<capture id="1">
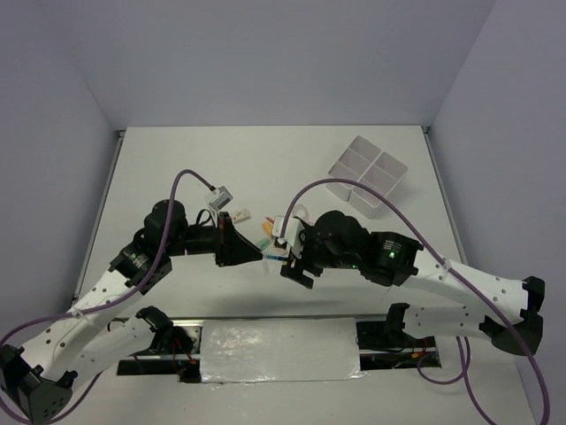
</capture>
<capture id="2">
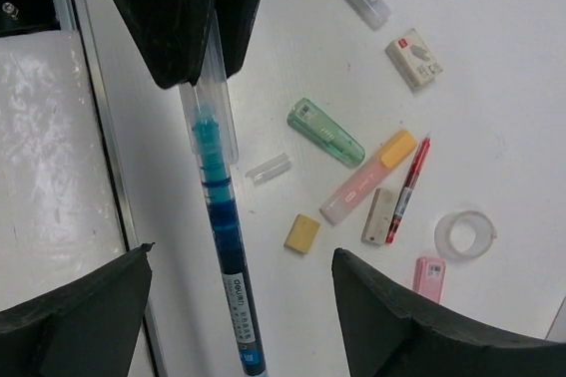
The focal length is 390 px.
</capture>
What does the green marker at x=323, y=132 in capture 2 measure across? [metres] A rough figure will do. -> Approximately 0.03 m.
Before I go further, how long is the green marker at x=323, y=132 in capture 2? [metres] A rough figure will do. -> 0.09 m, roughly.
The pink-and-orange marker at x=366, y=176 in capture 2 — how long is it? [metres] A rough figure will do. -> About 0.12 m, I think.
